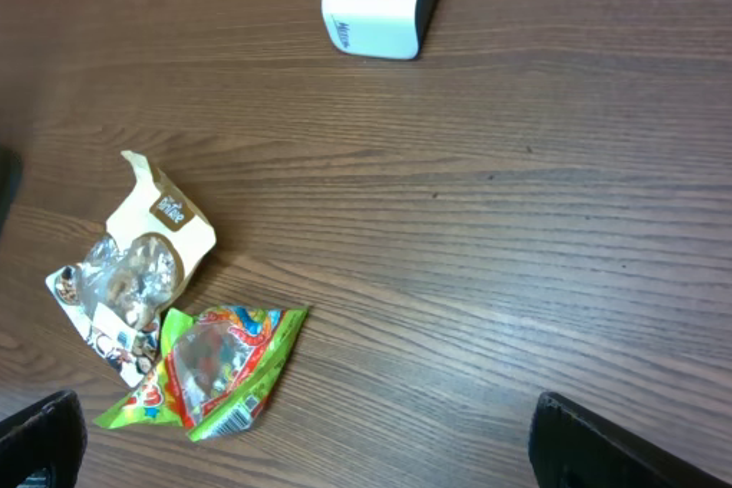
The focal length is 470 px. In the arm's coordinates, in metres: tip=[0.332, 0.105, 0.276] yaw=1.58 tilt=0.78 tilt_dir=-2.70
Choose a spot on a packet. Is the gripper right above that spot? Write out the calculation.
Packet: pixel (204, 391)
Going straight down, the gripper lands at: (452, 385)
Error right in the image ≈ -0.191 m
Error up in the image ≈ -0.005 m
Image right, in the arm's axes = (cos(yaw), sin(yaw)) = (cos(1.58), sin(1.58)) = (-0.009, 1.000)
Image up, in the arm's axes = (-sin(yaw), cos(yaw)) = (-1.000, -0.009)
Move = error right * image right + error up * image up = -0.191 * (-0.009, 1.000) + (-0.005) * (-1.000, -0.009) = (0.007, -0.191) m
Goal = tip + move = (0.332, 0.105) + (0.007, -0.191) = (0.339, -0.086) m
Distance to move = sqrt(0.007^2 + (-0.191)^2) = 0.191 m
Lined up (within 0.02 m)? 0.191 >= 0.02, so no
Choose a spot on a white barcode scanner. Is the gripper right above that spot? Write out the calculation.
White barcode scanner: pixel (376, 19)
Going straight down, the gripper lands at: (452, 385)
Error right in the image ≈ -0.034 m
Error up in the image ≈ 0.301 m
Image right, in the arm's axes = (cos(yaw), sin(yaw)) = (cos(1.58), sin(1.58)) = (-0.009, 1.000)
Image up, in the arm's axes = (-sin(yaw), cos(yaw)) = (-1.000, -0.009)
Move = error right * image right + error up * image up = -0.034 * (-0.009, 1.000) + 0.301 * (-1.000, -0.009) = (-0.301, -0.037) m
Goal = tip + move = (0.332, 0.105) + (-0.301, -0.037) = (0.031, 0.068) m
Distance to move = sqrt((-0.301)^2 + (-0.037)^2) = 0.303 m
Lined up (within 0.02 m)? 0.303 >= 0.02, so no
